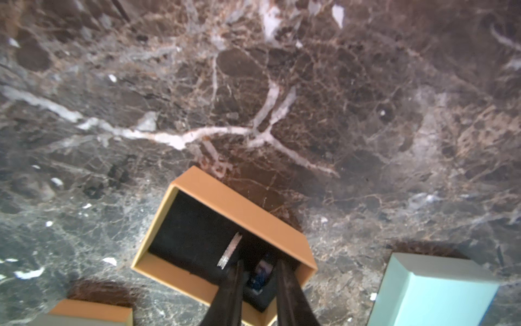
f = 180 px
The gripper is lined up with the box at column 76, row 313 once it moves 4.7 in left and 1.8 in down.
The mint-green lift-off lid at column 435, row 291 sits 3.9 in from the gripper's fingertips.
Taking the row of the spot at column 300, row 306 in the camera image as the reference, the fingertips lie above it.
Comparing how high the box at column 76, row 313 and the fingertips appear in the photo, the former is lower.
